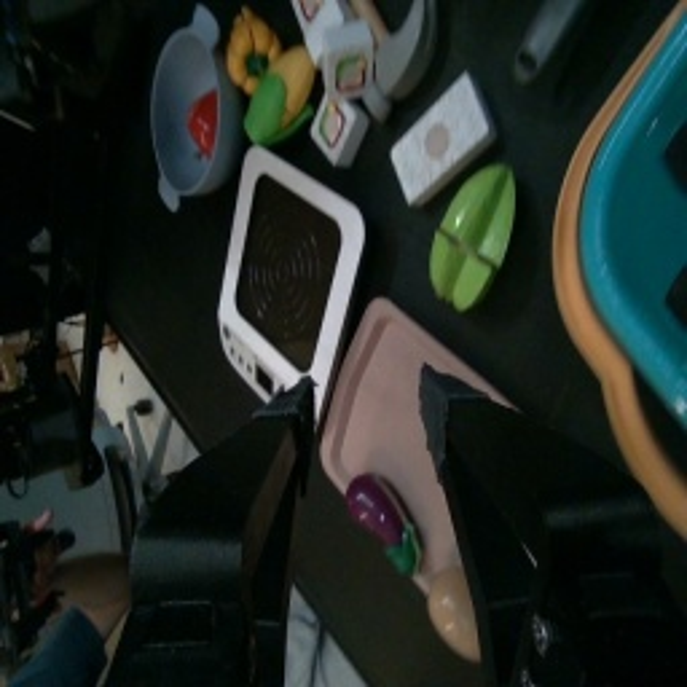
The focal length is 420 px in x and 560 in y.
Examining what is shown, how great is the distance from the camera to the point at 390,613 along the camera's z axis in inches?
15.94

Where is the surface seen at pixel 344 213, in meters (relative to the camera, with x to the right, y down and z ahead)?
(-0.001, -0.083, 0.365)

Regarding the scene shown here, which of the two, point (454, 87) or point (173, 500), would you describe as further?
point (454, 87)

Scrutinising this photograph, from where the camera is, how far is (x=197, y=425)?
589 mm

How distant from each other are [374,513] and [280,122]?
0.956 ft

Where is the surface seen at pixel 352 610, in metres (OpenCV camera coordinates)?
(0.007, 0.209, 0.435)

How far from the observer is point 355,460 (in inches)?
16.51

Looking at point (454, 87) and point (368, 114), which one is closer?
point (454, 87)

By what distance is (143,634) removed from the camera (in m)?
0.067

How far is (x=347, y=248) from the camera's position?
36.8cm

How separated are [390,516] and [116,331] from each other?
0.581 metres

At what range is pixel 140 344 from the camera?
2.221ft

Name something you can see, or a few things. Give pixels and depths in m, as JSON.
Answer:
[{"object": "grey bowl", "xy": [183, 148], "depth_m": 0.533}]

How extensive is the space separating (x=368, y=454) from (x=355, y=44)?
0.274 meters

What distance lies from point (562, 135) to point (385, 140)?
0.479 ft

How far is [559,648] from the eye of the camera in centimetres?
6.9

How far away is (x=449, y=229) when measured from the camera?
0.308 meters

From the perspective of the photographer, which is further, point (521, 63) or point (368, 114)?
point (368, 114)
